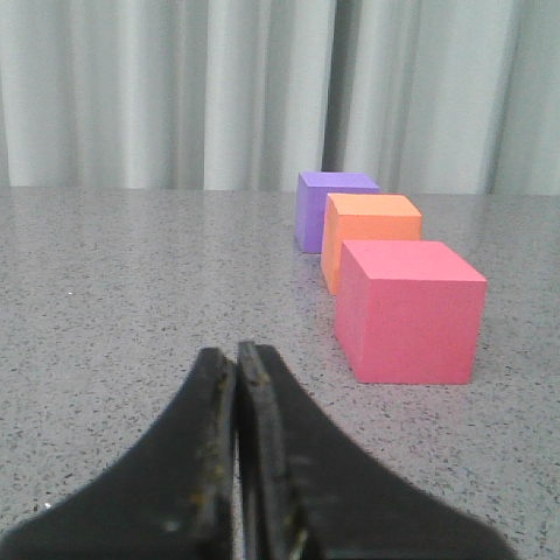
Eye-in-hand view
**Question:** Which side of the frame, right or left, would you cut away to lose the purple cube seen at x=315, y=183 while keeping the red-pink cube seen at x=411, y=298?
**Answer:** left

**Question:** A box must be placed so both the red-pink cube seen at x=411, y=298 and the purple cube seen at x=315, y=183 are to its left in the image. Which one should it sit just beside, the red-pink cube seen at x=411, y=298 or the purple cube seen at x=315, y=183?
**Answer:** the red-pink cube

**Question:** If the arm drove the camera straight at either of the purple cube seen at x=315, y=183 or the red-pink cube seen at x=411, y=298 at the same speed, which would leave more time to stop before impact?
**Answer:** the purple cube

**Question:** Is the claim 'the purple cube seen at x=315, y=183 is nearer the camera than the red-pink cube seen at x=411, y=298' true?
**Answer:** no

